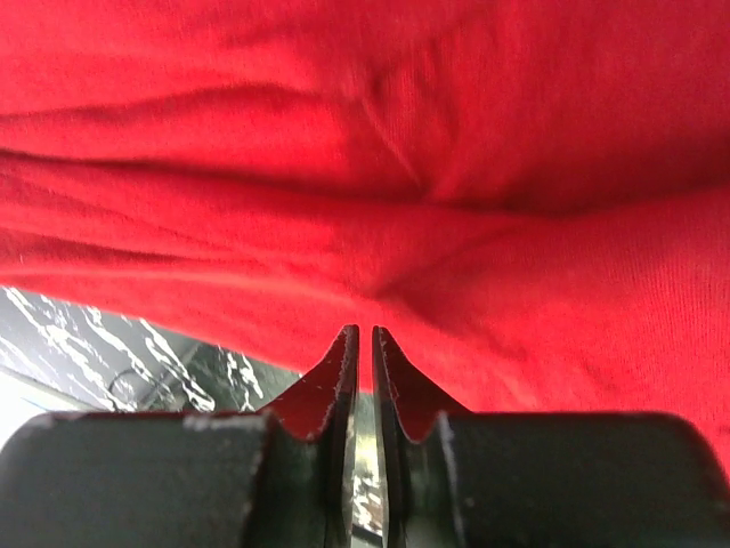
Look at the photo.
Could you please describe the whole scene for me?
A large piece of red fabric, which may be a garment, fills most of the view and lies in soft folds. Beneath it is a dark, glossy surface with white, marble-like veins, visible at the lower left and between the gripper's fingers. The two dark fingers of the gripper reach in from the bottom edge.

Give me the range from the camera to the spot at pixel (464, 224). Use a full sentence.
The spot at pixel (464, 224) lies at roughly 11.8 centimeters from the camera.

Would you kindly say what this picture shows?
It shows a gripper's two dark fingers close to a creased red cloth lying on a dark, marble-patterned surface.

Which of the red t-shirt @ (342, 171) and the spot at pixel (29, 362) is at the greater distance from the camera? Use a full sentence.
Looking at the red t-shirt @ (342, 171) and the spot at pixel (29, 362), the one further back is the spot at pixel (29, 362).

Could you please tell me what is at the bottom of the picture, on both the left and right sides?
Those are the two dark fingers of the gripper.

